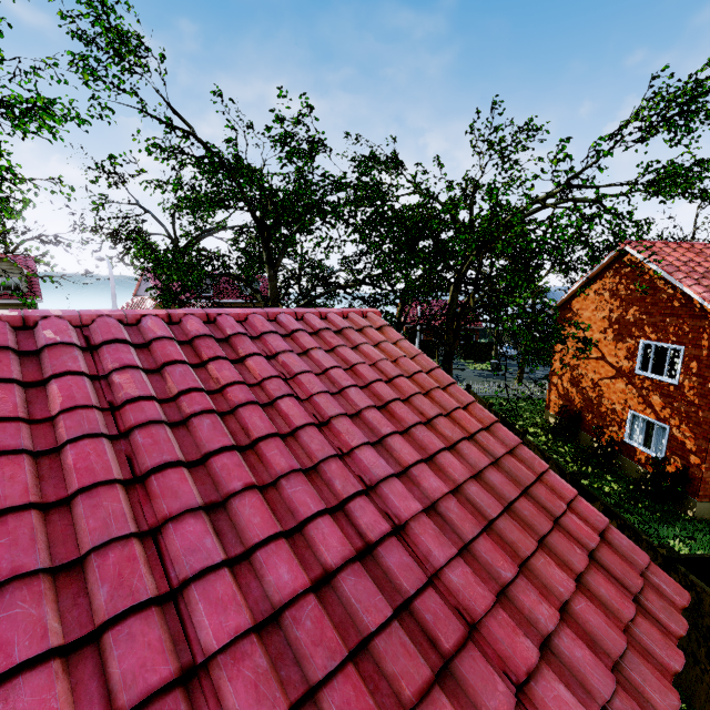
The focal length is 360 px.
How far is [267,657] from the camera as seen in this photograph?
2387 millimetres

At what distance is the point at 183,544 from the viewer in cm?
267

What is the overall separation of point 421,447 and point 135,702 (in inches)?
140

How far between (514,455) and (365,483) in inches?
113

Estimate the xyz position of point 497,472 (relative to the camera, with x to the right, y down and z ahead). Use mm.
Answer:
(1959, 1609, 4879)

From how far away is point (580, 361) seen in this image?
61.1 feet

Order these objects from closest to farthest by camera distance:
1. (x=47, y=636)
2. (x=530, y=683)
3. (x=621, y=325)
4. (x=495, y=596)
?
(x=47, y=636), (x=530, y=683), (x=495, y=596), (x=621, y=325)

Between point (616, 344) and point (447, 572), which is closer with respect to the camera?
point (447, 572)

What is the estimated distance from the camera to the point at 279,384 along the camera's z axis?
450 centimetres

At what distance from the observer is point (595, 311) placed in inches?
693

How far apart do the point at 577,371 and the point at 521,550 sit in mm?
17975

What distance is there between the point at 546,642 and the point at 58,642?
382 cm

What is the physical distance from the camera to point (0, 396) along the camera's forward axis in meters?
3.01

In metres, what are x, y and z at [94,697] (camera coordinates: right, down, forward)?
(-1.44, 1.90, 1.97)

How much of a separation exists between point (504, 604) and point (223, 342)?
447 cm

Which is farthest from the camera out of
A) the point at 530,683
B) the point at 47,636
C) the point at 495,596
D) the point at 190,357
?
the point at 190,357

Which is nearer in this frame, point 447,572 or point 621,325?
point 447,572

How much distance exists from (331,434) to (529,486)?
293 cm

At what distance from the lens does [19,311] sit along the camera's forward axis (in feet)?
12.9

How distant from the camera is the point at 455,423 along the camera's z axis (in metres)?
5.57

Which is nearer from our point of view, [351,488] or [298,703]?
[298,703]

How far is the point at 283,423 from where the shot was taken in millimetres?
4125

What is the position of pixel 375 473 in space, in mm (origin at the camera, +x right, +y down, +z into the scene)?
(230, 1321, 3971)
